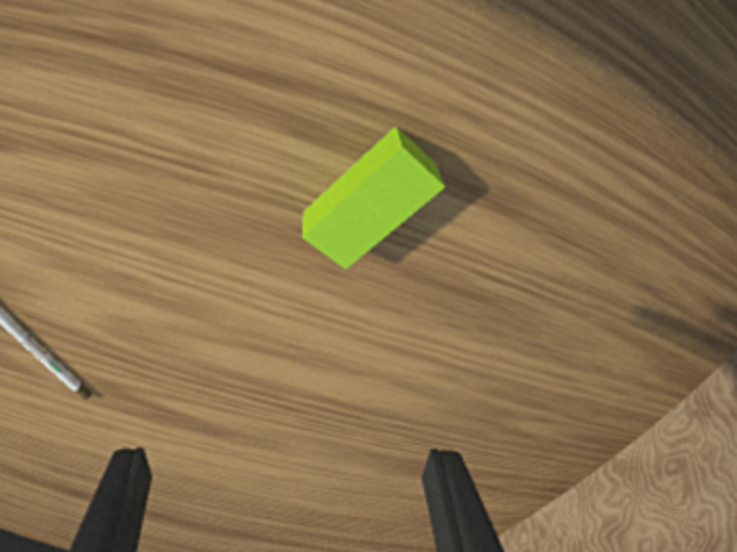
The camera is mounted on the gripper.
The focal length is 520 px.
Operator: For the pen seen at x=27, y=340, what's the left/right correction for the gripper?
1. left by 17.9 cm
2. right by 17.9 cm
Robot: 1. left by 17.9 cm
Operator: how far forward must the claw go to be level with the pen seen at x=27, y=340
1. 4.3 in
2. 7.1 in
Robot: 2. 7.1 in
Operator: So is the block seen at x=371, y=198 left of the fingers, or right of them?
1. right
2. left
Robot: 1. right
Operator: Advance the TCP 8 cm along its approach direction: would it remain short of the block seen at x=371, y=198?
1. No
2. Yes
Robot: 2. Yes
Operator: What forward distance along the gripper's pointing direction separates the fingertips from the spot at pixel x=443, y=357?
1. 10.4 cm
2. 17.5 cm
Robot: 2. 17.5 cm
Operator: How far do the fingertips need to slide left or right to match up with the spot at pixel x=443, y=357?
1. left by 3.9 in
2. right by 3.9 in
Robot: 2. right by 3.9 in
